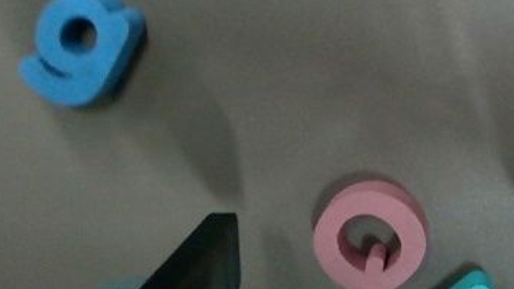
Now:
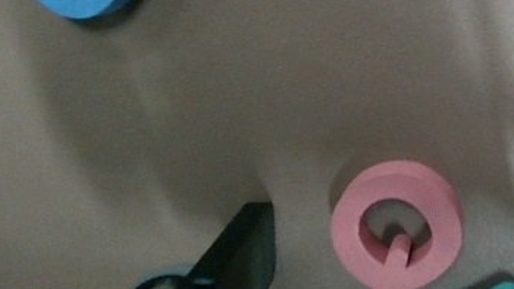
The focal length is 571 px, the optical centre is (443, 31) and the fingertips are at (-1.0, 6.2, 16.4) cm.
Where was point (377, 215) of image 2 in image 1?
[353, 229]
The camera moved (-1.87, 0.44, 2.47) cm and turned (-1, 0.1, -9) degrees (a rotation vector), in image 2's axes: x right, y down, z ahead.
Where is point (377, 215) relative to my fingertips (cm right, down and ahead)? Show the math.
In image 1: (353, 229)
Lens distortion: small
Corrected for the turn = (353, 229) rotated by (1, -0.1, 9) degrees = (324, 202)
Shift in x = 324 - 377 = -53 px
Pixels from centre = 324 - 443 = -119 px
Depth = (focal length * move right - pixels from centre * move ahead) / shift = (571 * (-1.87) - (-119) * 2.47) / (-53) = (-1067.77 - (-293.93)) / (-53) = -773.84 / (-53) = 14.6 cm
Right of the camera = (x - centre x) * depth / focal length = (377 - 443) * 14.6 / 571 = -1.7 cm
Down from the camera = (y - centre y) * depth / focal length = (215 - 31) * 14.6 / 571 = 4.7 cm
From the fingertips = (right, down, depth) - fingertips = (-1.7, 4.7, 14.6) - (-1.0, 6.2, 16.4) = (-0.7, -1.5, -1.8) cm
If I closed now, would that point be between the fingertips? maybe
